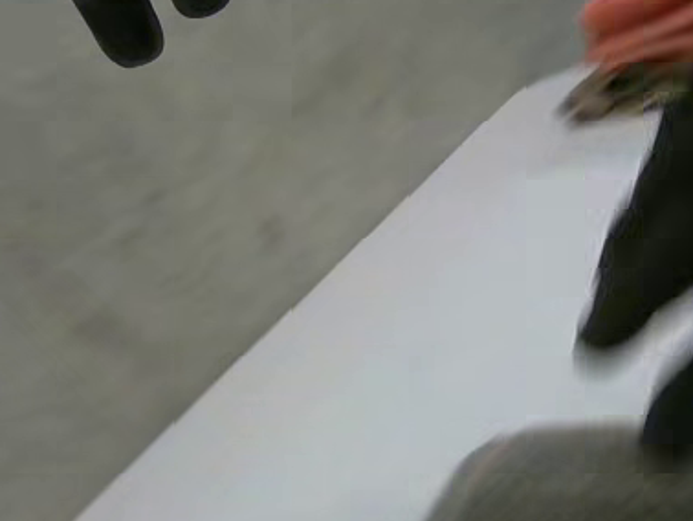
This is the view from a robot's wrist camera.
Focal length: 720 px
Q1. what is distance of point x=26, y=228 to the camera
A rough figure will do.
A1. approx. 24 inches

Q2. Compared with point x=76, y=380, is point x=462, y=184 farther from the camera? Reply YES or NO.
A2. YES

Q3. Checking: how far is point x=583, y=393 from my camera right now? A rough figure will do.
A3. approx. 14 inches

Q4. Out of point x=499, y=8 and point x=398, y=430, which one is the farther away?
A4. point x=499, y=8

